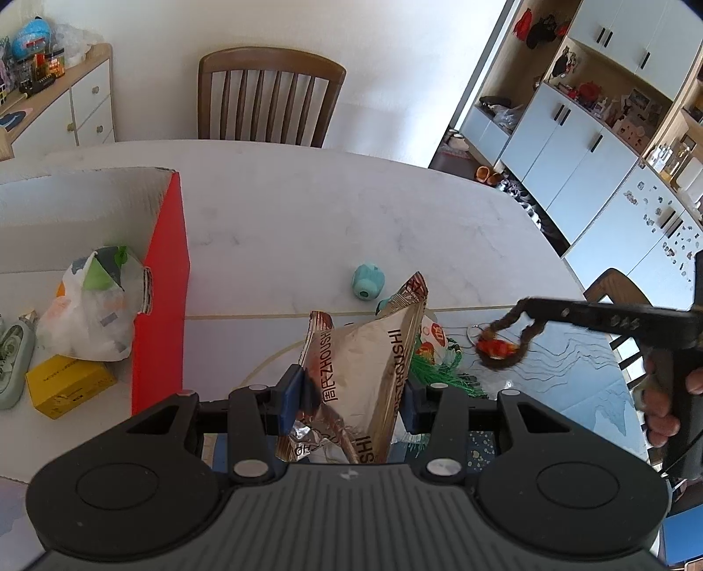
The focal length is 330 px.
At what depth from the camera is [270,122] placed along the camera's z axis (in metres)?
0.99

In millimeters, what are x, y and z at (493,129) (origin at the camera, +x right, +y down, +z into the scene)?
(1241, -1397, 2369)

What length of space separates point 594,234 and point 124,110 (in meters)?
2.49

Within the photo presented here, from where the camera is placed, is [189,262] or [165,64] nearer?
[189,262]

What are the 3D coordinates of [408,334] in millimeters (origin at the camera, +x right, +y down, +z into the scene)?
(22, 15, 120)

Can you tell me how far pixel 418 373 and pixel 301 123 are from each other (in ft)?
3.33

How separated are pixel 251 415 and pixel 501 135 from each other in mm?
2903

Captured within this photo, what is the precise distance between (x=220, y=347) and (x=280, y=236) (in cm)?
14.4

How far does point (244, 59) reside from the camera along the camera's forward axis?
763 millimetres

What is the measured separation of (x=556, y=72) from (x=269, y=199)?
2.64 meters

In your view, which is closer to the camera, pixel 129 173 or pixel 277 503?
pixel 277 503

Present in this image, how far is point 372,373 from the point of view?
11.7cm

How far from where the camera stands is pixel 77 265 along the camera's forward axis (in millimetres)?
168

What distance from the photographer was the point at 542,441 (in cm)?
6.2

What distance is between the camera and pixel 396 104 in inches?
43.64

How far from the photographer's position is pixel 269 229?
349mm

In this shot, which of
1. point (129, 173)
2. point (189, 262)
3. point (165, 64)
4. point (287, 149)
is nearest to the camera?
point (129, 173)

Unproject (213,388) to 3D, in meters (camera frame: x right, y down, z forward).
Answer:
(-0.104, 0.074, 0.232)

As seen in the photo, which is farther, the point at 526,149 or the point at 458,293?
the point at 526,149

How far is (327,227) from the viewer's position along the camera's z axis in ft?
1.23

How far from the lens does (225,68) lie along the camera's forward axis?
0.76 meters

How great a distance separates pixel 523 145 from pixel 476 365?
2486mm

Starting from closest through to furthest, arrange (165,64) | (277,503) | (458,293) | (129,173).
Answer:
(277,503) < (129,173) < (458,293) < (165,64)
